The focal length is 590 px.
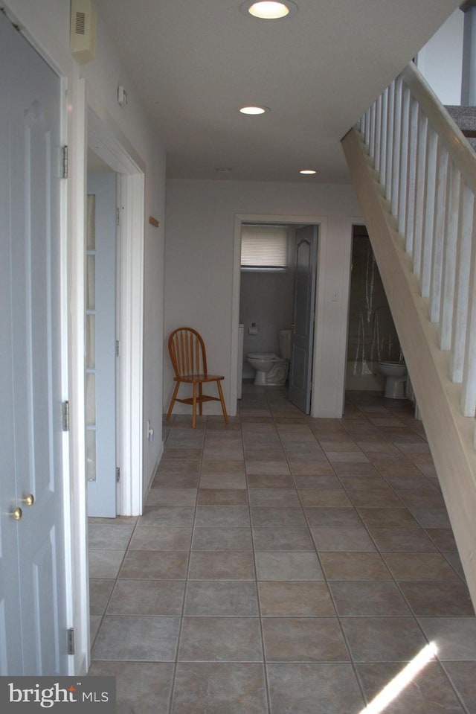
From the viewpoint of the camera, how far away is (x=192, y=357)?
20.7ft

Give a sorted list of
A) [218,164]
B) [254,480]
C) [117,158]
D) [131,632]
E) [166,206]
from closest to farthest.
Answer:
[131,632], [117,158], [254,480], [218,164], [166,206]

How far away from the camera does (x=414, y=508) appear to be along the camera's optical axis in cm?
402

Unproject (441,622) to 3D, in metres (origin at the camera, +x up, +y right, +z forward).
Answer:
(-1.19, 0.92, 2.68)

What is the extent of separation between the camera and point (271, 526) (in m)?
3.67

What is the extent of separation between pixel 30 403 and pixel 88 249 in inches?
79.4

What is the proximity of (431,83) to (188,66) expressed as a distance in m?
1.95

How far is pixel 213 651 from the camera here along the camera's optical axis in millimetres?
2412

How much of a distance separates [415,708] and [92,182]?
2.98m

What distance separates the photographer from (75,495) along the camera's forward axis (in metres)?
2.05

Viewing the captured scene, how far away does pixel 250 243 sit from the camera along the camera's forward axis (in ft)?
27.8

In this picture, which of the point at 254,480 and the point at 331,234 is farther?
the point at 331,234

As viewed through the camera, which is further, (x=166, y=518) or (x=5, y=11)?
(x=166, y=518)

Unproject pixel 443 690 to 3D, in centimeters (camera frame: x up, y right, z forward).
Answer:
(-124, 76, 221)

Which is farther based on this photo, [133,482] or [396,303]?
[133,482]

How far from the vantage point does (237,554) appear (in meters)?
3.29

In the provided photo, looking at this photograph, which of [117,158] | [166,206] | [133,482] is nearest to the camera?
[117,158]

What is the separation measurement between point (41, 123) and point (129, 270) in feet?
6.19

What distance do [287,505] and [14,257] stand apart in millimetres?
2981

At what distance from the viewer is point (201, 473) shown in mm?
4609

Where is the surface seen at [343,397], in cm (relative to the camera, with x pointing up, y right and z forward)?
(-45, 117, 660)

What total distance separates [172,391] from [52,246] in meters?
4.76

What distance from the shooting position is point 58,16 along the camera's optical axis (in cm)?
173
